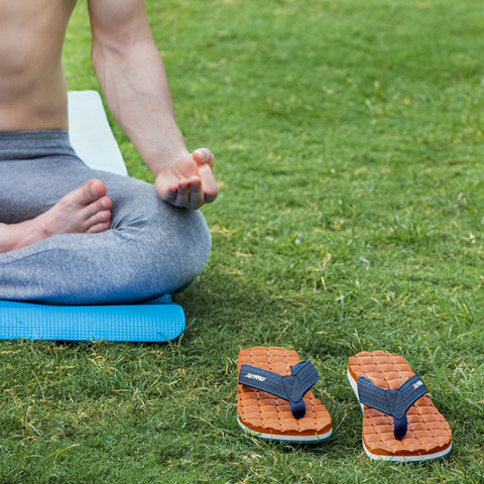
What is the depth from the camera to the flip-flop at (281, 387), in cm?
346.5
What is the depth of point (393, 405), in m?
3.44
